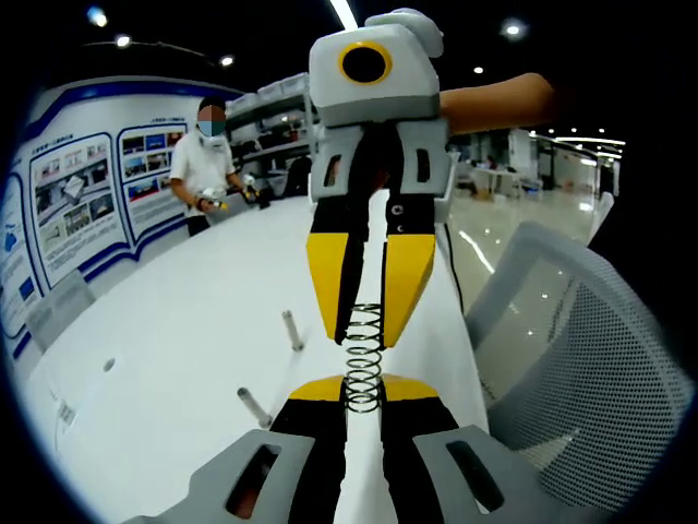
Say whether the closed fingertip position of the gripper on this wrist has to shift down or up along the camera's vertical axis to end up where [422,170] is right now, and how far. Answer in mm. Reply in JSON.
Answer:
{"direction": "up", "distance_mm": 108}

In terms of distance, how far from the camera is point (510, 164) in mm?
4348

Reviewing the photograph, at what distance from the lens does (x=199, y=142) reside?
3.334 ft

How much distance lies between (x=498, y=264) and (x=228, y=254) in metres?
0.71

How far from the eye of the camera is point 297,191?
213.7 centimetres

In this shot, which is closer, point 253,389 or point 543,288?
point 543,288

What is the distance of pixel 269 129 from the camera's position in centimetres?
303.3

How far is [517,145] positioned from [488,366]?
20.731 feet

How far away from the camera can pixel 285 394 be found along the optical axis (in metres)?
0.22

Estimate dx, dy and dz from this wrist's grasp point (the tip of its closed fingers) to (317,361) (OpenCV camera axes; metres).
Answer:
(-0.049, 0.056, 0.147)

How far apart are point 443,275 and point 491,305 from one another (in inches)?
6.04

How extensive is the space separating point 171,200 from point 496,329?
8.812 feet

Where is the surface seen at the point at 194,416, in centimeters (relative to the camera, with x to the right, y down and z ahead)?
(-18.6, 17.2, 17.6)

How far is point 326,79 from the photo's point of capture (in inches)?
3.79

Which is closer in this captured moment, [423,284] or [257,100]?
[423,284]

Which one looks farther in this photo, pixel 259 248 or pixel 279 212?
pixel 279 212

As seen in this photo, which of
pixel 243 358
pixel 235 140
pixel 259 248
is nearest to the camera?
pixel 243 358

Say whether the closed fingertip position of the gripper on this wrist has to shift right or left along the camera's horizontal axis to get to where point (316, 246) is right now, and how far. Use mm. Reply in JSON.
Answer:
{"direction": "left", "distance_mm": 21}

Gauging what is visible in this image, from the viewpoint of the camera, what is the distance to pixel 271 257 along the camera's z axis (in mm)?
589

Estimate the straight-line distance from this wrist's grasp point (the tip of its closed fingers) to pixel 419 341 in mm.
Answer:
183

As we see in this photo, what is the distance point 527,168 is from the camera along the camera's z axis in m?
4.17

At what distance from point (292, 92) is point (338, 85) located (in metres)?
2.47

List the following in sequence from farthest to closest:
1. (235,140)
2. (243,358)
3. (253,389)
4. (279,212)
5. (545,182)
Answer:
1. (545,182)
2. (235,140)
3. (279,212)
4. (243,358)
5. (253,389)

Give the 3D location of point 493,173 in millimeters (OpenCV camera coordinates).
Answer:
(2927, -2001, 3986)

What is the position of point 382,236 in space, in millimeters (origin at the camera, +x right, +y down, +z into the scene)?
(75, -87, 643)

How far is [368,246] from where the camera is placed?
58.6 cm

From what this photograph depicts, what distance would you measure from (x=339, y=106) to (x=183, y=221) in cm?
263.8
